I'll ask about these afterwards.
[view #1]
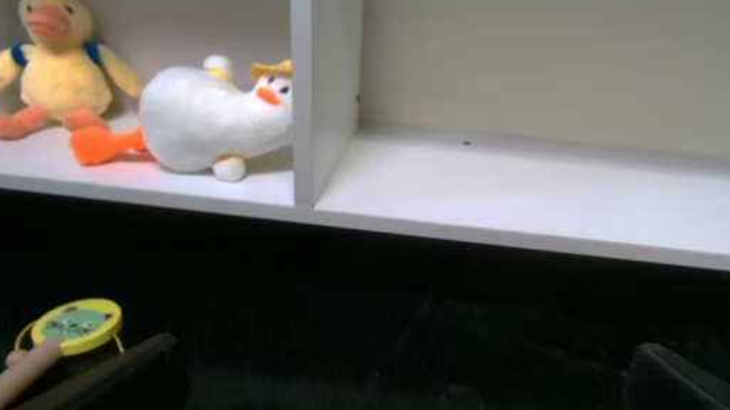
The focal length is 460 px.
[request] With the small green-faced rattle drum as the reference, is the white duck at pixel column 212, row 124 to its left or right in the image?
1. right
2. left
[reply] 1.
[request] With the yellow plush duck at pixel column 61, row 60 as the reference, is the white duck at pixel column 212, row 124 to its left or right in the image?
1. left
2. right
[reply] 2.
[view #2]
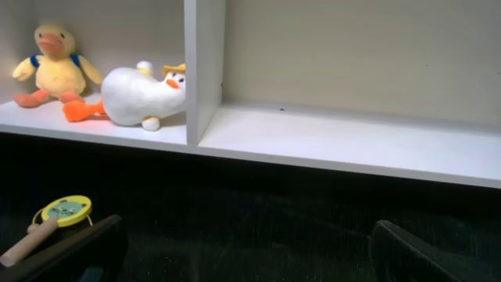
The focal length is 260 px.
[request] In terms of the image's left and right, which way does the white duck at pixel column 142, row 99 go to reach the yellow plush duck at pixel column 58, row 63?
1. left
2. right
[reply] 1.
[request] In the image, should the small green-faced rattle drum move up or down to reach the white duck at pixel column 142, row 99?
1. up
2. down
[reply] 1.
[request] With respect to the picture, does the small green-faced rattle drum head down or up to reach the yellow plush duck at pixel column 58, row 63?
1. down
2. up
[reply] 2.
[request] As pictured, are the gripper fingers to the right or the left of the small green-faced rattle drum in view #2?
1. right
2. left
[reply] 1.
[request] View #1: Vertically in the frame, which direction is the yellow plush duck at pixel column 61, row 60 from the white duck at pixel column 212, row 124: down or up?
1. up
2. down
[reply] 1.
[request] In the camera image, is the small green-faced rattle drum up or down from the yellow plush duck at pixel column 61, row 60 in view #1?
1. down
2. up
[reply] 1.
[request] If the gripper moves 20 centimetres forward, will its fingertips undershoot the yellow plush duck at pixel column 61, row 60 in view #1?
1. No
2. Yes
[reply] 2.
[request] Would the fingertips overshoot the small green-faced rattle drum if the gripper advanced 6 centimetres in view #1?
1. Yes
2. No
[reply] 2.
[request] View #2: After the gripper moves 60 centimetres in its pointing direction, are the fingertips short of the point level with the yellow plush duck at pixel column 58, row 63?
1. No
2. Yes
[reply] 1.
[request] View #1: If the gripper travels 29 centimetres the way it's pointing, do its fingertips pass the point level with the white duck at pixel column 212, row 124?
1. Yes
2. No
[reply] 1.
